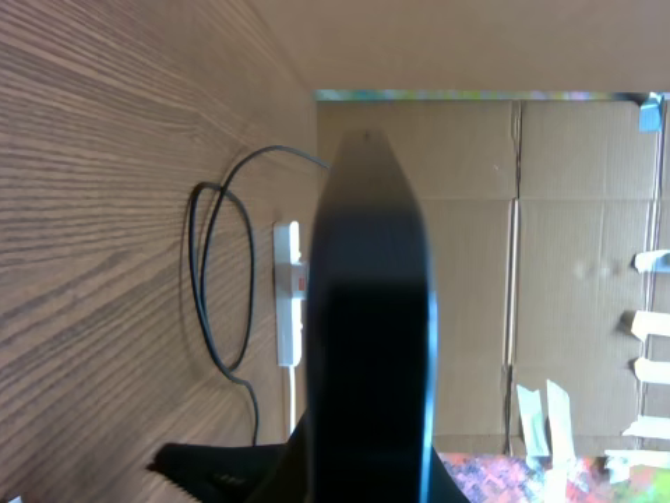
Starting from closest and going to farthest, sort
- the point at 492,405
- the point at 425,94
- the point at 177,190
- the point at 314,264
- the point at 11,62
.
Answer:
1. the point at 314,264
2. the point at 11,62
3. the point at 177,190
4. the point at 425,94
5. the point at 492,405

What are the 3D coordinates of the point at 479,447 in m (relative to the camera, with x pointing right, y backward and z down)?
(0.345, -1.058, 0.469)

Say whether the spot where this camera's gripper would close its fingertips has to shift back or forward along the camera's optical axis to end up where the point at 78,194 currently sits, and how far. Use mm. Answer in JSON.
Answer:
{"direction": "forward", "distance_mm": 142}

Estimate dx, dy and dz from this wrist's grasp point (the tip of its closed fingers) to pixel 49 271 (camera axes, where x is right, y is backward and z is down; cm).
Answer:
(-13.7, -12.3, -2.4)

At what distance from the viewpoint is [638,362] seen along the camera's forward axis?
3.250ft

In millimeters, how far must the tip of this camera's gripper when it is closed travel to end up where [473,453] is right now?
1115

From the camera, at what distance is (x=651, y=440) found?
1009 millimetres

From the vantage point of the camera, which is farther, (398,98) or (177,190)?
(398,98)

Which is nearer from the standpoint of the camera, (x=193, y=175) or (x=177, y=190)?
(x=177, y=190)

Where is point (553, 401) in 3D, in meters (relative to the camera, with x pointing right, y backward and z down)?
(0.512, -1.024, 0.352)

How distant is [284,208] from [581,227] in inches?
26.90

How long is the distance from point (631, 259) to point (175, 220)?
3.281ft

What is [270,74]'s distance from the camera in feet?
2.001

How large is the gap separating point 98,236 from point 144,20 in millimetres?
148

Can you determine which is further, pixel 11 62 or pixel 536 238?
pixel 536 238

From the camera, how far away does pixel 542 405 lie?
40.50 inches

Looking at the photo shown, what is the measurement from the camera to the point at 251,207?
533 mm

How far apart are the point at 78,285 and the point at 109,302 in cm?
2.9

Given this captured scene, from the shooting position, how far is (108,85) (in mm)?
261

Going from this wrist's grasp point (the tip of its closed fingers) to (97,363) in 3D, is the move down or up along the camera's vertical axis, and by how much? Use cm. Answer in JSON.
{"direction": "down", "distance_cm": 2.7}

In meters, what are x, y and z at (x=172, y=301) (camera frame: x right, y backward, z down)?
(-0.117, -0.337, 0.036)

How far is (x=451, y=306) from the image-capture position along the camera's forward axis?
1.024 m

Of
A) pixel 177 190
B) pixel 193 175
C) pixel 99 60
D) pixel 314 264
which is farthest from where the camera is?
pixel 193 175

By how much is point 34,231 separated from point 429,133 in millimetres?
887

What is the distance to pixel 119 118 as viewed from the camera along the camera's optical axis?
10.74 inches

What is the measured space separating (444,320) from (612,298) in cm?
38.2

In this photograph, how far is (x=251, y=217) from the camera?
0.532 m
